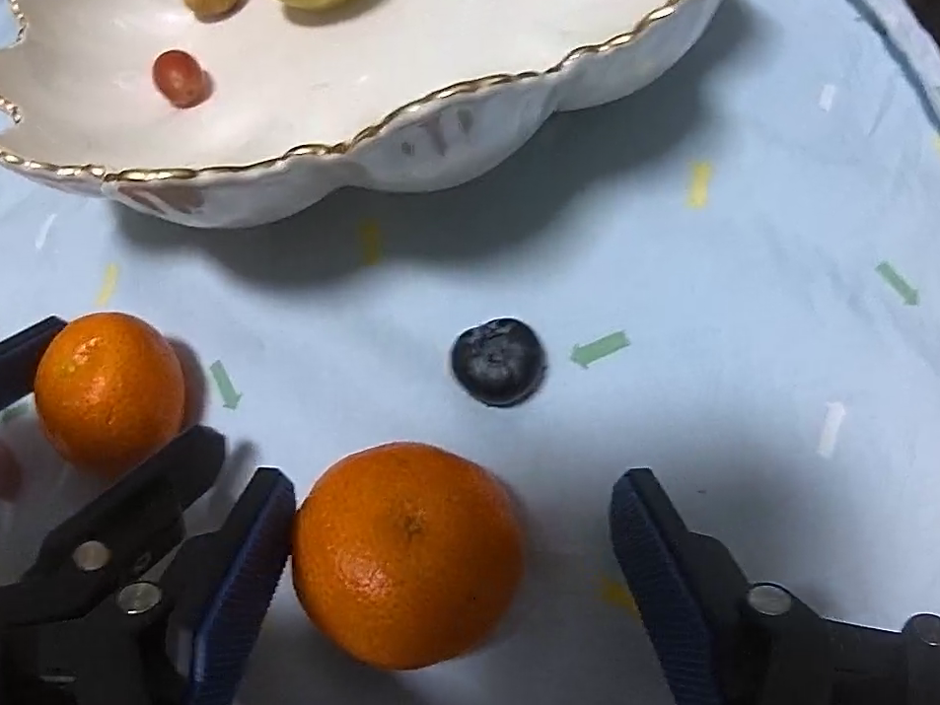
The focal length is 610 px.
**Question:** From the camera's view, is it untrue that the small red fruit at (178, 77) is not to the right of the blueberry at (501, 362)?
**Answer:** no

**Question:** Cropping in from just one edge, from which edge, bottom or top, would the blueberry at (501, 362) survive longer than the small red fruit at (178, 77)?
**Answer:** top

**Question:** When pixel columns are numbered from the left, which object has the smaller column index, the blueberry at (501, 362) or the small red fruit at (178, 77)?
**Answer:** the small red fruit

